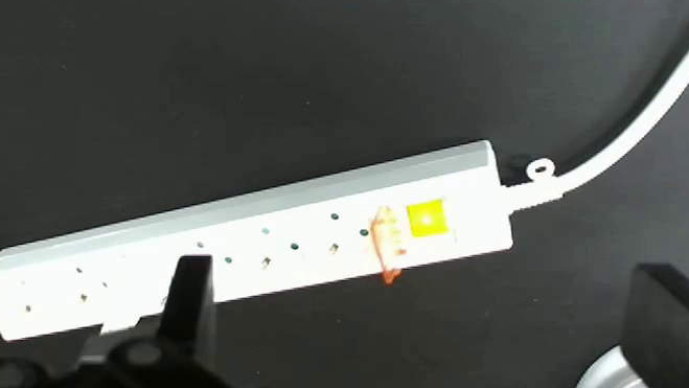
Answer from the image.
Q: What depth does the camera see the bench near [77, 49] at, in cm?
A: 42.9 cm
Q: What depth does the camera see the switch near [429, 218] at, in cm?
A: 40.4 cm
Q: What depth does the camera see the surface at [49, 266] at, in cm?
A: 46.0 cm
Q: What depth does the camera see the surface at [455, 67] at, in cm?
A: 41.0 cm
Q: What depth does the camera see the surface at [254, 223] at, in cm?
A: 42.2 cm
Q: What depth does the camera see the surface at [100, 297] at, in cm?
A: 45.7 cm
